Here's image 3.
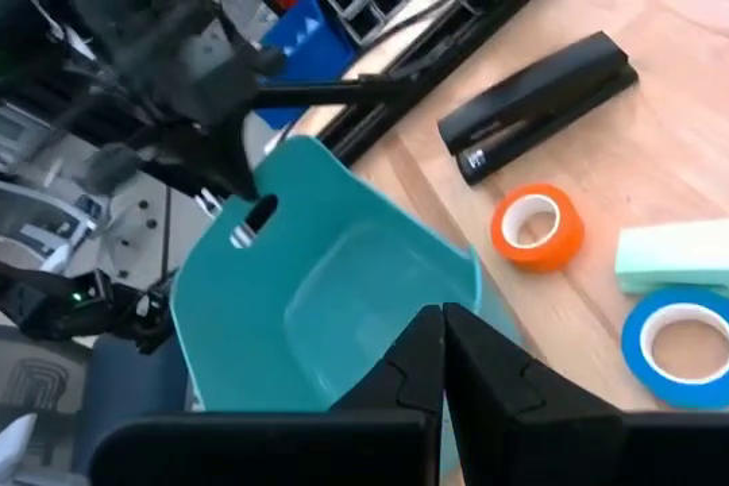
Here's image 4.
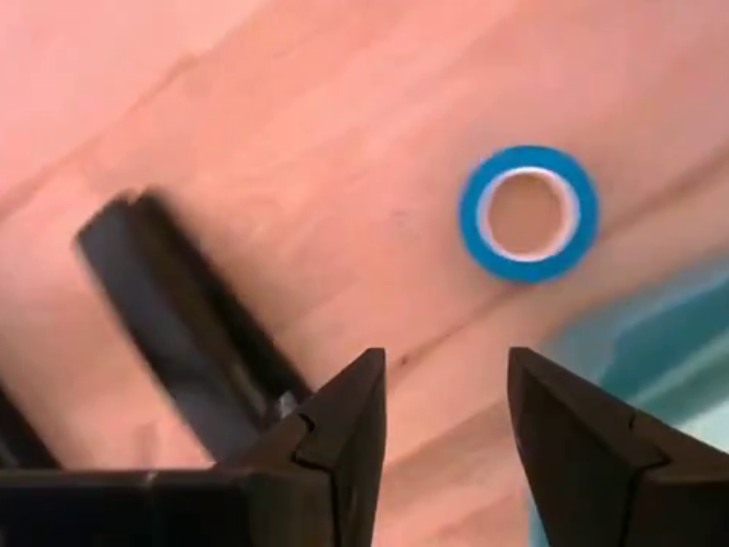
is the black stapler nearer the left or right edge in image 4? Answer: Left.
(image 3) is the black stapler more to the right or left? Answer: Right.
